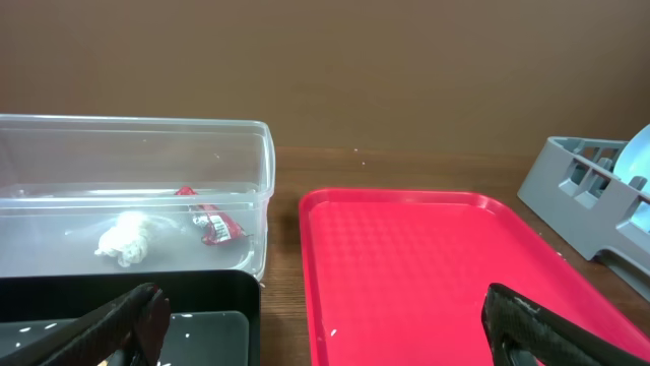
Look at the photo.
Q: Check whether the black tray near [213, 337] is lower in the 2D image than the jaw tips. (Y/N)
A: Y
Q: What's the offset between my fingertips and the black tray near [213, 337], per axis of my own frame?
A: left 9.0 cm / down 15.6 cm / forward 11.3 cm
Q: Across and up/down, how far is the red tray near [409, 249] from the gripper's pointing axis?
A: right 9.8 cm / down 16.5 cm
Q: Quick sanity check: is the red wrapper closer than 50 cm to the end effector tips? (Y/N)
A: Y
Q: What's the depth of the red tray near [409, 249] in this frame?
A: around 38.3 cm
